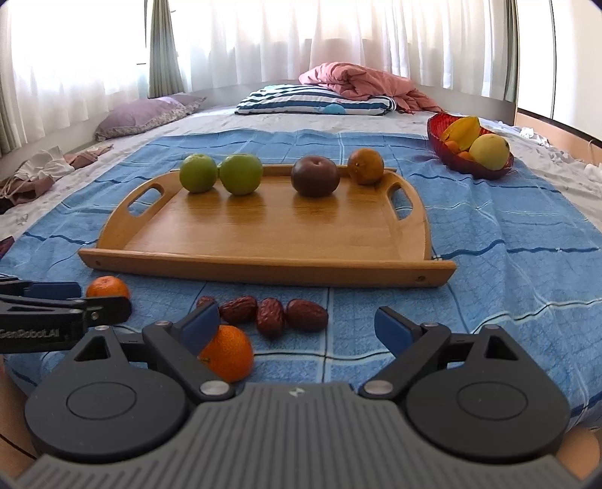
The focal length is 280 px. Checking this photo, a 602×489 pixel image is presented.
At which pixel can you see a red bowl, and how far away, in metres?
(470, 166), 0.460 metres

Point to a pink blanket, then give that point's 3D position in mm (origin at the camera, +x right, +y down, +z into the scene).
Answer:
(361, 85), at (272, -657, 1048)

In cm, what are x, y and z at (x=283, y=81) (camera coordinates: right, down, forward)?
(-8.8, -97.0, 153.7)

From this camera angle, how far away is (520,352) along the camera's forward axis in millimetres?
60

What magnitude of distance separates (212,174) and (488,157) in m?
0.502

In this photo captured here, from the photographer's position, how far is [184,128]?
100.8cm

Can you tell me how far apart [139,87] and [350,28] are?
1.342m

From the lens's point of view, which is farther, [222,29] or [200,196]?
[222,29]

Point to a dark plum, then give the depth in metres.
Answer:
[315,176], 0.345 metres

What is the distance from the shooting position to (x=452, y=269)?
208mm

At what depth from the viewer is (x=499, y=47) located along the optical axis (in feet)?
3.697

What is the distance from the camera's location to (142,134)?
1096 mm

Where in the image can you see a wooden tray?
[263,241]

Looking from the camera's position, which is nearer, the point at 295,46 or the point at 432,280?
the point at 432,280

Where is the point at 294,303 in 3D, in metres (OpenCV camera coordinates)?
(-0.002, 0.044, 0.192)

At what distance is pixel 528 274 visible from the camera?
21.8 cm

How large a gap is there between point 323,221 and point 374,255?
0.077 metres

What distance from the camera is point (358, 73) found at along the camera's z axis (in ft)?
3.326

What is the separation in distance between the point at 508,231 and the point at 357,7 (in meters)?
1.658

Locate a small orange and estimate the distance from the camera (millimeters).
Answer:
(365, 166), 371 millimeters

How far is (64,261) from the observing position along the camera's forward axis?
0.260 metres

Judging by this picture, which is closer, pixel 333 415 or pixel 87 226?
pixel 333 415
